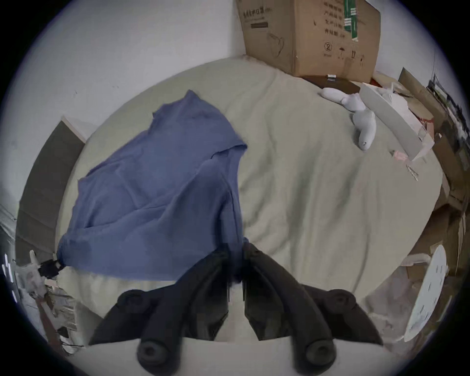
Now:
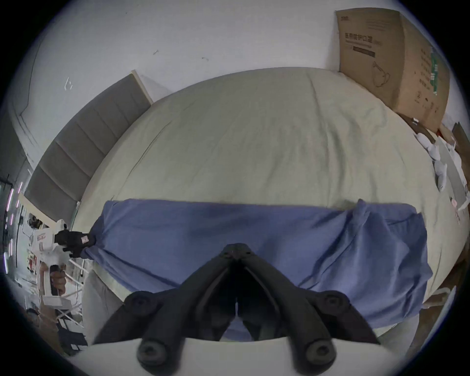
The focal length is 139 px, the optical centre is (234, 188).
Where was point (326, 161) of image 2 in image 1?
[161, 179]
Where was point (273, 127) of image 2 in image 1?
[137, 157]
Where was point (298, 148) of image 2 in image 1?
[145, 173]
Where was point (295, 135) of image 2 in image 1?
[147, 159]
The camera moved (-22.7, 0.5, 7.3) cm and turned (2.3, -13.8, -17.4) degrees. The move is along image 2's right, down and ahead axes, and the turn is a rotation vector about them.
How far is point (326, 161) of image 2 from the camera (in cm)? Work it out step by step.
Same point in image 1: (161, 179)
Lens distortion: too large to triangulate
Depth by eye ≈ 20.1 cm
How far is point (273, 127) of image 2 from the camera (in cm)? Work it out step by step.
Same point in image 1: (137, 157)
Lens distortion: too large to triangulate
Depth by eye ≈ 28.0 cm
